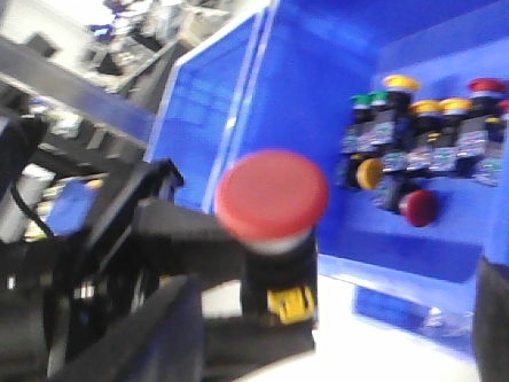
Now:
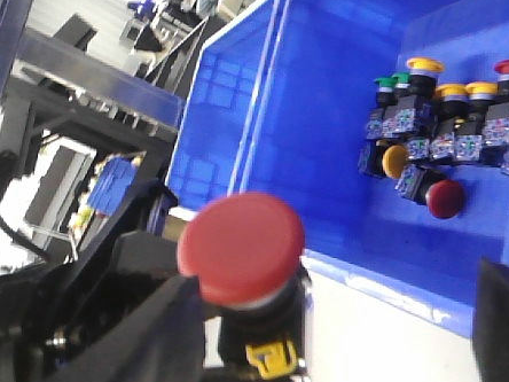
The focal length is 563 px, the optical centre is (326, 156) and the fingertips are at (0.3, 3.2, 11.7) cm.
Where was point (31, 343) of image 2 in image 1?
[60, 295]
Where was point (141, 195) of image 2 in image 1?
[154, 171]
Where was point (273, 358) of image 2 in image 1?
[292, 303]
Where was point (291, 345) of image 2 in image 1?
[309, 293]
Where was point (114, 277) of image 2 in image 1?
[134, 238]
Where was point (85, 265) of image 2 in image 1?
[105, 227]
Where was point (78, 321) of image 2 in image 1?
[105, 273]
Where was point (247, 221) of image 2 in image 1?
[277, 171]
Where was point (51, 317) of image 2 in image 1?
[77, 271]
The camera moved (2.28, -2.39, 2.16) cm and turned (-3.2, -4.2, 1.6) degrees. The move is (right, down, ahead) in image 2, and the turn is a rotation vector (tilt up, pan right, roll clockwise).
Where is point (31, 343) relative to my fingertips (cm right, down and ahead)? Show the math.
Same point in image 1: (60, 295)
Lens distortion: small
With the camera's turn undone = (60, 295) rotated by (3.2, 4.2, -1.6) degrees = (115, 265)
Shift in x = 115 − 31 = 84 px
Pixels from centre = 115 − 326 = -211 px
Depth = (focal length × move right − pixels from centre × move ahead) ÷ shift = (563 × 2.28 − (-211) × 2.16) ÷ 84 = (1283.64 − (-455.76)) ÷ 84 = 1739.4 ÷ 84 = 20.7 cm
Right of the camera ≈ -10.7 cm
Down from the camera ≈ 6.8 cm
Offset = (right, down, depth) − fingertips = (-10.7, 6.8, 20.7) − (0.3, 3.2, 11.7) = (-11.0, 3.6, 9.0) cm
Between the fingers? no
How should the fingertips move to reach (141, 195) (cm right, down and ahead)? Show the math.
Same point in image 1: (154, 171)
Lens distortion: small
With the camera's turn undone = (154, 171) rotated by (3.2, 4.2, -1.6) degrees = (198, 144)
Shift in x = 198 − 141 = 57 px
Pixels from centre = 198 − 326 = -128 px
Depth = (focal length × move right − pixels from centre × move ahead) ÷ shift = (563 × 2.28 − (-128) × 2.16) ÷ 57 = (1283.64 − (-276.48)) ÷ 57 = 1560.12 ÷ 57 = 27.4 cm
Right of the camera = (x − centre x) × depth ÷ focal length = (141 − 326) × 27.4 ÷ 563 = -9.0 cm
Down from the camera = (y − centre y) × depth ÷ focal length = (195 − 156) × 27.4 ÷ 563 = 1.9 cm
Offset = (right, down, depth) − fingertips = (-9.0, 1.9, 27.4) − (0.3, 3.2, 11.7) = (-9.3, -1.3, 15.7) cm
Between the fingers? no
